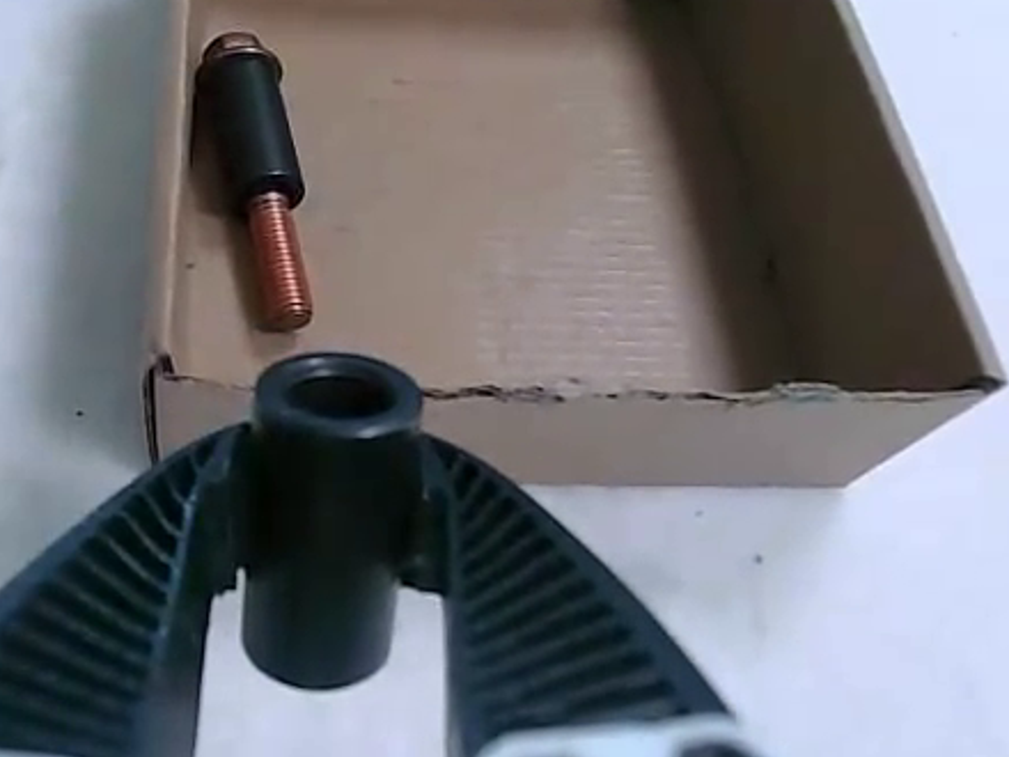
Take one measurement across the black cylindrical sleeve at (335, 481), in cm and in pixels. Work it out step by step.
True size ≈ 4.4 cm
Endpoints: (331, 689), (339, 355)
Apparent size = √((339 − 331)² + (689 − 355)²) = 334 px
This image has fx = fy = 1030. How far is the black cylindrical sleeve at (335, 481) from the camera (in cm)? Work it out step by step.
Depth = focal length × true size / apparent size = 1030 × 4.4 / 334 = 13.6 cm
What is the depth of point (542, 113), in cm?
28.9
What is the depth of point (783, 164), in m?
0.266
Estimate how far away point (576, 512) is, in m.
0.222
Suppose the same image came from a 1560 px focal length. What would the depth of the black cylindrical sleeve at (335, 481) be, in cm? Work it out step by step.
Depth = focal length × true size / apparent size = 1560 × 4.4 / 334 = 20.6 cm
